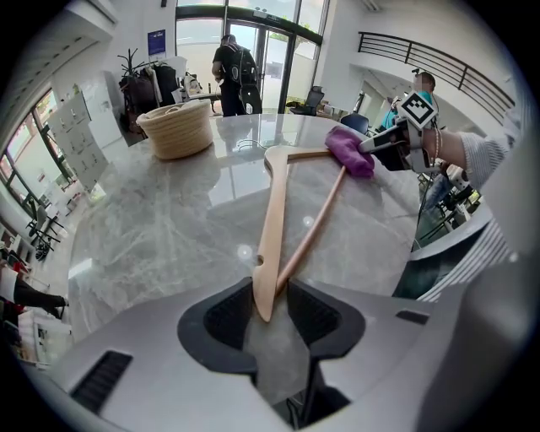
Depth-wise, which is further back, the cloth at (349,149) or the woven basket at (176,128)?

My answer is the cloth.

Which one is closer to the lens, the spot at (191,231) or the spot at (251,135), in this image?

The spot at (191,231) is the nearer one.

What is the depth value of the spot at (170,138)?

That's 16.6 cm.

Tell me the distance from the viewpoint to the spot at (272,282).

Somewhere near 10.3 cm.

